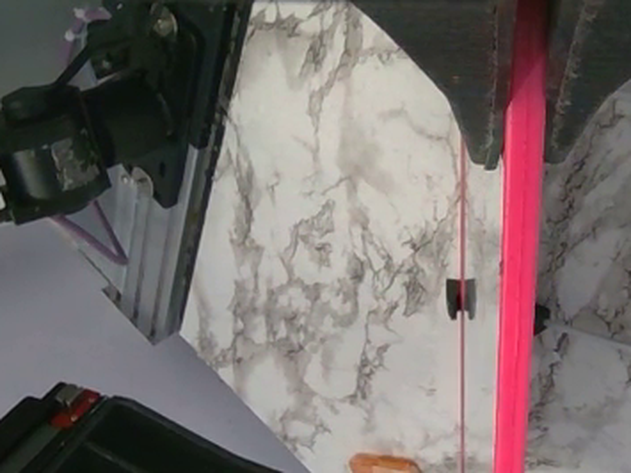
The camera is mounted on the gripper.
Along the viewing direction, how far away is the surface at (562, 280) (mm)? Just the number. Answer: 446
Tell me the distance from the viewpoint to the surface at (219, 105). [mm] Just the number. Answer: 622
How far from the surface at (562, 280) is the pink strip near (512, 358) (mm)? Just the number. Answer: 337
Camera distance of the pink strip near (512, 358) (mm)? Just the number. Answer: 129
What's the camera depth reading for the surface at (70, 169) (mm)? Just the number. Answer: 596
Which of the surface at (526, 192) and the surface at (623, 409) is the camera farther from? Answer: surface at (623, 409)
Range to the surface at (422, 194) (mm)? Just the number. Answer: 503
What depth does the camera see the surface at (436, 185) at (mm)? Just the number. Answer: 491
